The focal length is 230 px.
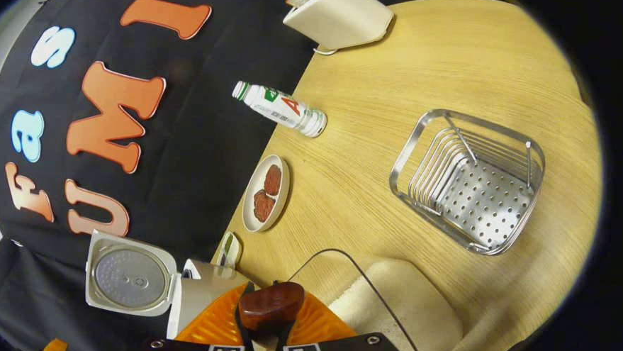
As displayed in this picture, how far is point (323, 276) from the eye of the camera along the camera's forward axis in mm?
278

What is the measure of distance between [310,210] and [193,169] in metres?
0.473

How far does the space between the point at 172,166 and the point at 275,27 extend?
602mm

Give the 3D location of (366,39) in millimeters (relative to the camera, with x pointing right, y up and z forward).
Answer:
(114, 270, 327)

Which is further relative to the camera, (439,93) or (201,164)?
(201,164)

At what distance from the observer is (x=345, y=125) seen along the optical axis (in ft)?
1.212

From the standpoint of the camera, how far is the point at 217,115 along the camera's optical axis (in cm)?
60.7

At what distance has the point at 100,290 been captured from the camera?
28.0 cm

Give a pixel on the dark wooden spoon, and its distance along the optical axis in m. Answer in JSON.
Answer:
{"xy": [271, 302], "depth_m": 0.090}

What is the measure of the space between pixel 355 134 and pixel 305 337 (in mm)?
313

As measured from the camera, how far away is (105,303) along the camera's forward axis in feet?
0.911

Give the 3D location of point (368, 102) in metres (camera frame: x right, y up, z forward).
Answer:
(0.095, 0.128, 0.334)

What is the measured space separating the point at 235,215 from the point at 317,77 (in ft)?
1.767

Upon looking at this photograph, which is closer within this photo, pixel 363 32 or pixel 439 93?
pixel 439 93

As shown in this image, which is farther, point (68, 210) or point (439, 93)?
point (68, 210)

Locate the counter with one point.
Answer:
(444,64)

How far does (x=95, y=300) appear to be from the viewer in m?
0.259

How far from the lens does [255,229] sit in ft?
1.599

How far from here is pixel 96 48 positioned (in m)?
0.333
